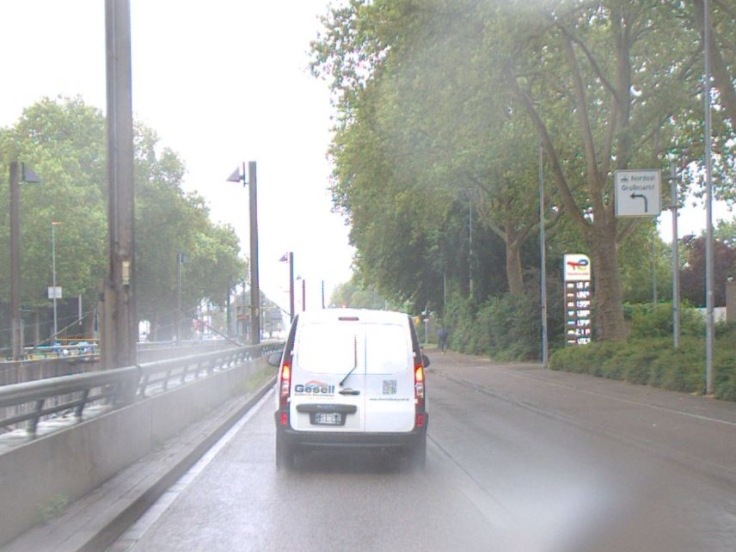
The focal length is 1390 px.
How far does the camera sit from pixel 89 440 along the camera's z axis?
11.9 m

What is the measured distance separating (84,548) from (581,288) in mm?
47024

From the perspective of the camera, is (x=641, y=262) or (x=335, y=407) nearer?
(x=335, y=407)

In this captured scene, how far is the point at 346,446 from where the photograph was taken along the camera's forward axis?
14.9 meters

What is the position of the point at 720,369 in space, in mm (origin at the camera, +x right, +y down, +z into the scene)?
(7508, 1889, 29539)

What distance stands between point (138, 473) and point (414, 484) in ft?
9.76

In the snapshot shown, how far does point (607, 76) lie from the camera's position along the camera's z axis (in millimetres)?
59709

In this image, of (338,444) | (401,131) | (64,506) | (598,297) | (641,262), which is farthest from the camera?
(641,262)

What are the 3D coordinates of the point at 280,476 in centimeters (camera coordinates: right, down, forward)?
(-93, 203, 1467)

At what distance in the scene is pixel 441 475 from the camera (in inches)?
594

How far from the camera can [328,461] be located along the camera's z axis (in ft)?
48.8

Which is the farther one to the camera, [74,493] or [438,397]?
[438,397]

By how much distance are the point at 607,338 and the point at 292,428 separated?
35.6m

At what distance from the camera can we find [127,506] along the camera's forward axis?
11.2 metres

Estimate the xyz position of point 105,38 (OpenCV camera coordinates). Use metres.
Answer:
(-2.92, -2.51, 15.49)

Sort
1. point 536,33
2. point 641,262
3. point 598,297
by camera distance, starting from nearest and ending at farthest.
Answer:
1. point 536,33
2. point 598,297
3. point 641,262

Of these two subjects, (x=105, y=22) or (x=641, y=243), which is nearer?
(x=105, y=22)

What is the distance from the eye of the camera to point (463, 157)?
65635 mm

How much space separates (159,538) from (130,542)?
0.47 metres

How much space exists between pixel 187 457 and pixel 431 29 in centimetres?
2353

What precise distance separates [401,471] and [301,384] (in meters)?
1.44

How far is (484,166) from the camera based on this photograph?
67496mm

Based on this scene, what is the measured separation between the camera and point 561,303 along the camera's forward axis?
65360mm
